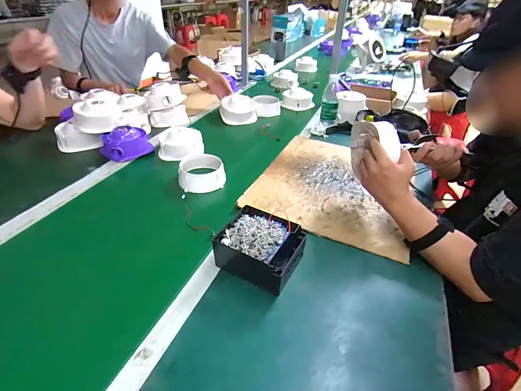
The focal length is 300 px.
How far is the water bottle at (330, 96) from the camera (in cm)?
110.2
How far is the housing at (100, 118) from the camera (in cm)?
89.9
